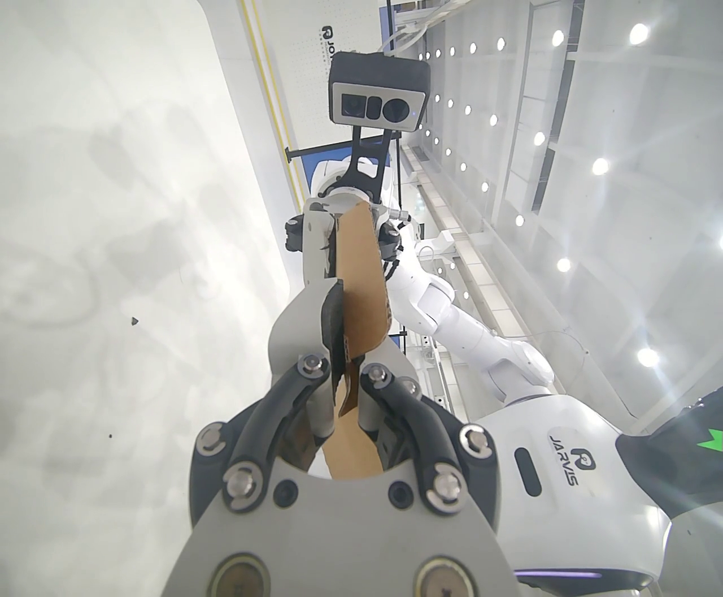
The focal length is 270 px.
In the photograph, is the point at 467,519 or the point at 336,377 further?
the point at 336,377

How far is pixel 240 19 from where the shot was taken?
6.179ft

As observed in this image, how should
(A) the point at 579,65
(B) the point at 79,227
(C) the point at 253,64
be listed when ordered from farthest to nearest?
(A) the point at 579,65 > (C) the point at 253,64 > (B) the point at 79,227

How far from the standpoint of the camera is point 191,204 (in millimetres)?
355

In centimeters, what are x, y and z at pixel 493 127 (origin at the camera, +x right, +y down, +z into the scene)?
(301.5, -356.7, 529.5)

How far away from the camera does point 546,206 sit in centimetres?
453.2

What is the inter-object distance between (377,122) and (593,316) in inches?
208.48

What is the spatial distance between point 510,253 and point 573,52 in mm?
3246

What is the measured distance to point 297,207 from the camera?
3.094 metres

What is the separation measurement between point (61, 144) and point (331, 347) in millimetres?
272

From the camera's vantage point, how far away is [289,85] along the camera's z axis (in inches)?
92.26

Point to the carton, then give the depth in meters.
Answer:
(361,272), 0.122 meters

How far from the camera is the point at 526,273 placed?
5068 mm

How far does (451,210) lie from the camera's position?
7.083 meters

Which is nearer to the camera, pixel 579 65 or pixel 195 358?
pixel 195 358

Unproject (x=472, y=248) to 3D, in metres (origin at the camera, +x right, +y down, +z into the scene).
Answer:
(3.036, -1.310, 6.407)

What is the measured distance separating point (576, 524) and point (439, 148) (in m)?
8.537

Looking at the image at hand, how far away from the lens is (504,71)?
462.5 cm
